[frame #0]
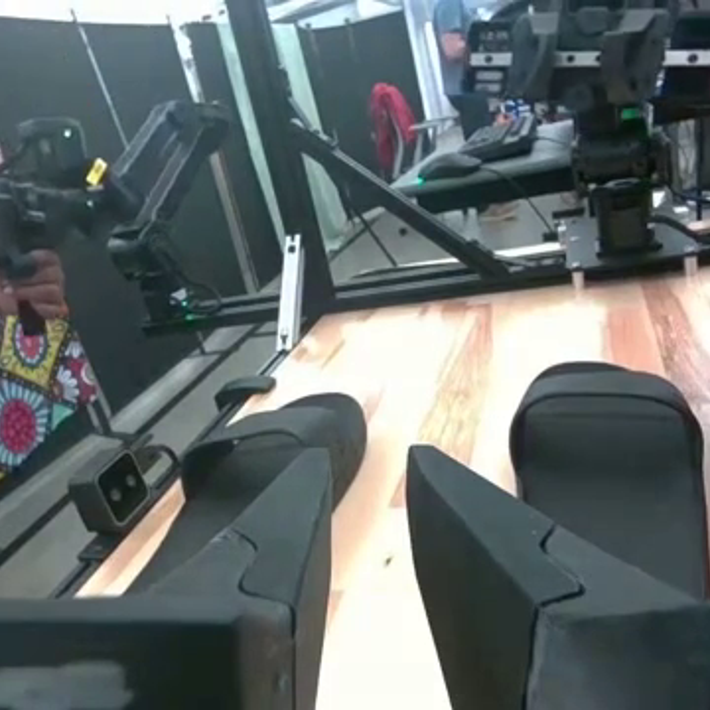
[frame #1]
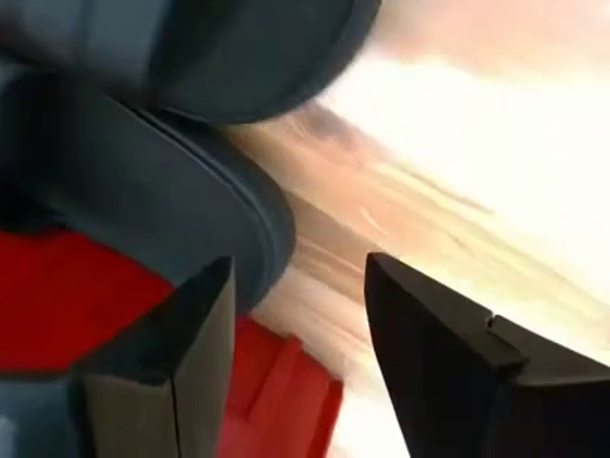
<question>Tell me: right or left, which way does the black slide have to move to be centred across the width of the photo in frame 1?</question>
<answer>right</answer>
